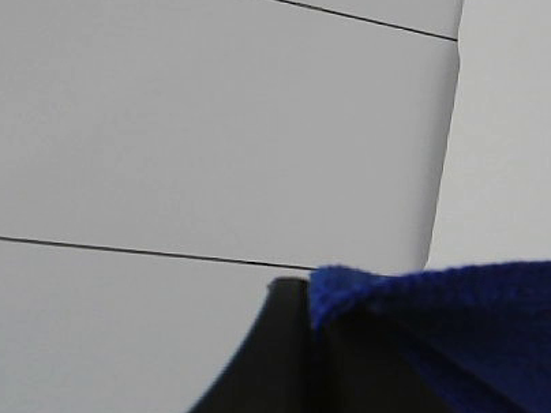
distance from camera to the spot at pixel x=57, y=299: 97.0 cm.
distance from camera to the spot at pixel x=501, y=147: 91.6 cm.
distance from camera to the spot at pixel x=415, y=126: 108.0 cm.
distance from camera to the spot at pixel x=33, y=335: 96.9 cm.
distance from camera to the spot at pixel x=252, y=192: 102.4 cm.
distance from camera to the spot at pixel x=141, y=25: 95.2 cm.
